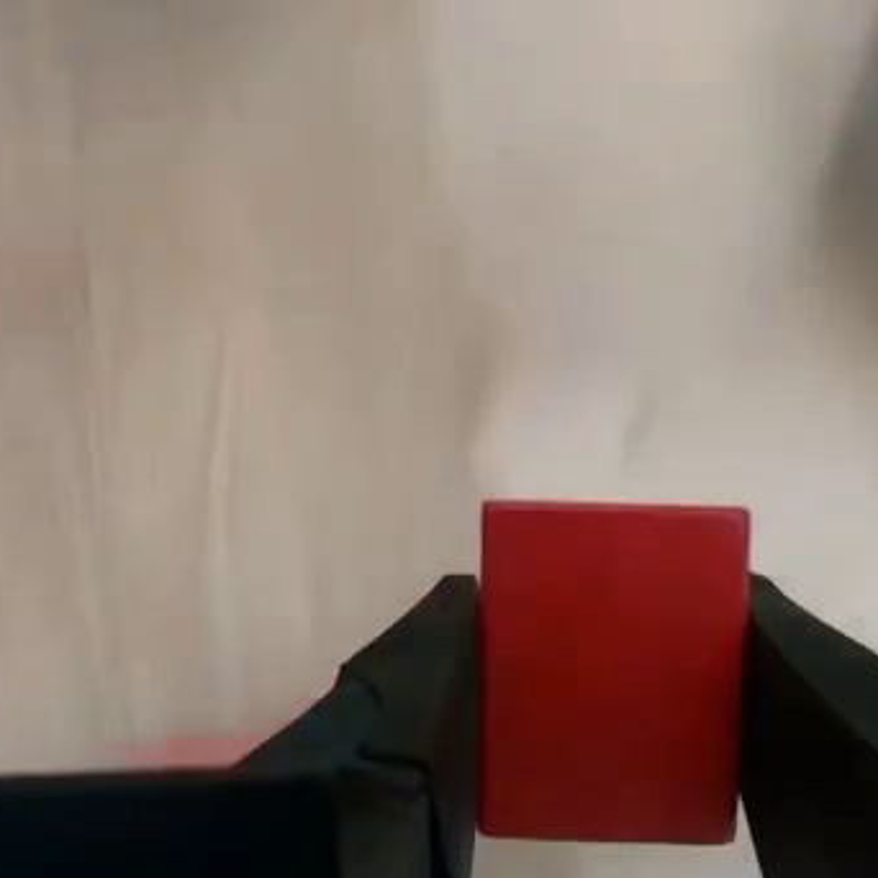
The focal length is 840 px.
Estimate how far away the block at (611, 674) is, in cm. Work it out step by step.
Real span ≈ 3.9 cm
Endpoints: (607, 841), (617, 505)
Apparent span = √((617 - 607)² + (841 - 505)²) = 336 px
Distance = focal length × real span / apparent span = 840 × 3.9 / 336 = 9.8 cm
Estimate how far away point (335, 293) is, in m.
0.216
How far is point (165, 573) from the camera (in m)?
0.202
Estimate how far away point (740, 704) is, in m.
0.089
